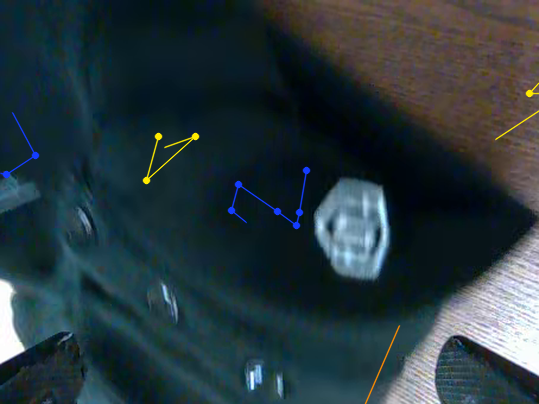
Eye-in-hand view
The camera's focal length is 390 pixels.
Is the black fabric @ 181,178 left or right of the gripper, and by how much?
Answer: Left by 3.2 centimeters.
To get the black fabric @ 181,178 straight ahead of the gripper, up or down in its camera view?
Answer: Up.
